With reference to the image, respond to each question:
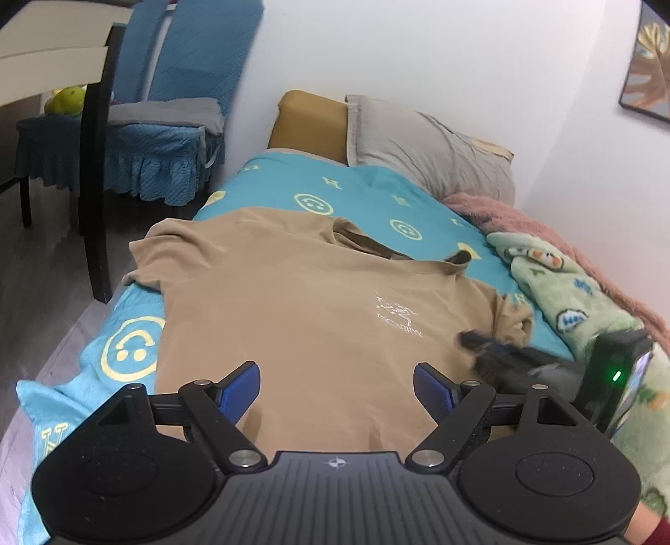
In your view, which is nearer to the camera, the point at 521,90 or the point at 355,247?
the point at 355,247

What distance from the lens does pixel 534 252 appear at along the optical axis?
0.656 metres

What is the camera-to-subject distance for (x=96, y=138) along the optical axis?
0.422m

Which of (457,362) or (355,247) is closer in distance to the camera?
(457,362)

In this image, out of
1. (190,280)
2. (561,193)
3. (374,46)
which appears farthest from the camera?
(561,193)

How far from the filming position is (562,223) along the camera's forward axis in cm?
96.0

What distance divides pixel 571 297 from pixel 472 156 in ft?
1.995

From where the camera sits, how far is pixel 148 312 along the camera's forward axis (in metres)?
0.264

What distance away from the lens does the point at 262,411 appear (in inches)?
8.23

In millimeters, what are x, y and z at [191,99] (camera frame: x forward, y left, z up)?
(868, 521, 692)

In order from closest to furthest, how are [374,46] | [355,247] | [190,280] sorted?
1. [190,280]
2. [355,247]
3. [374,46]

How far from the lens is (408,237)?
599 millimetres

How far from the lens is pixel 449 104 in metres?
0.967

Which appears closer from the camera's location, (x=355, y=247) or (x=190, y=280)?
(x=190, y=280)

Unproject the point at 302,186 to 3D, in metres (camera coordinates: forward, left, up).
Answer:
(0.627, 0.074, 0.222)

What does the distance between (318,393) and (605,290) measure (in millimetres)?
763

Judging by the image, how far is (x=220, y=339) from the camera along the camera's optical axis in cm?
24.8

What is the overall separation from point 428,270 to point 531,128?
1.079m

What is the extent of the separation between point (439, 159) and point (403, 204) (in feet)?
0.893

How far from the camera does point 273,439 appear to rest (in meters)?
0.190

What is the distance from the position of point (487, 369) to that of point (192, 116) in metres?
0.947

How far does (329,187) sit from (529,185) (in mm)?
1013

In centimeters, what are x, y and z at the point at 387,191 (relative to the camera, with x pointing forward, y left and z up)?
(78.9, -13.2, 26.8)
